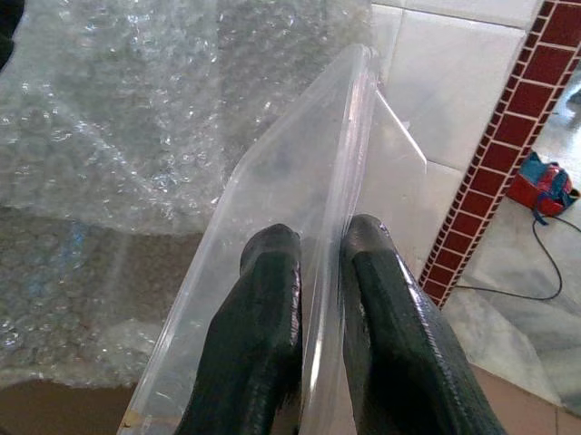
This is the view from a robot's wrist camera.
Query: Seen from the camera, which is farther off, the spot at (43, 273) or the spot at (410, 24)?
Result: The spot at (410, 24).
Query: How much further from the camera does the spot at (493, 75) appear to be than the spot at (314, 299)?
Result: 0.440 metres.
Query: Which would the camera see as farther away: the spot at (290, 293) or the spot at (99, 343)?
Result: The spot at (99, 343).
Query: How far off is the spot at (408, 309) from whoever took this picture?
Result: 0.062 metres.
